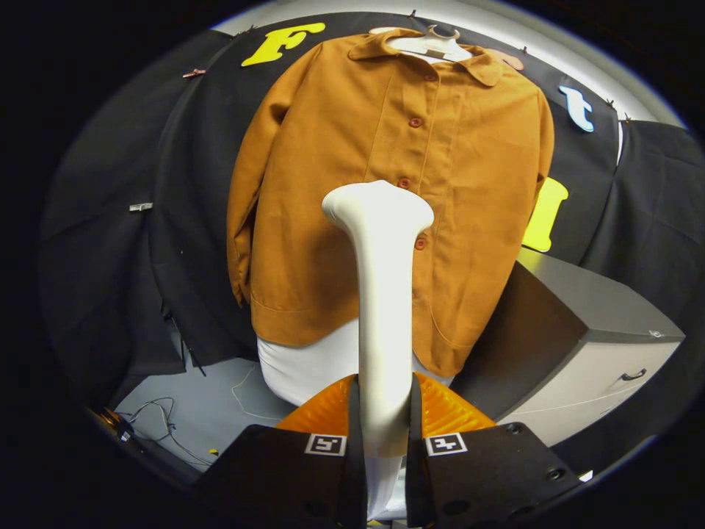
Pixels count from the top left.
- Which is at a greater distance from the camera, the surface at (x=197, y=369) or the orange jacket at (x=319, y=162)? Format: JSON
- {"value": "surface at (x=197, y=369)"}
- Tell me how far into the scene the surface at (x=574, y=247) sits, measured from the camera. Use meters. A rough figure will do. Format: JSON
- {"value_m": 0.64}
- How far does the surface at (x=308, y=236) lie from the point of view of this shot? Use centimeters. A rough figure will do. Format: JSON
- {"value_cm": 30}
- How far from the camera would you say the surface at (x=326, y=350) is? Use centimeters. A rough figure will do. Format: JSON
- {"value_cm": 34}
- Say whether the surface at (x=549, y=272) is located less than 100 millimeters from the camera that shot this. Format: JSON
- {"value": false}
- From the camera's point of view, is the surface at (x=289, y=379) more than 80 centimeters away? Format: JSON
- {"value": false}
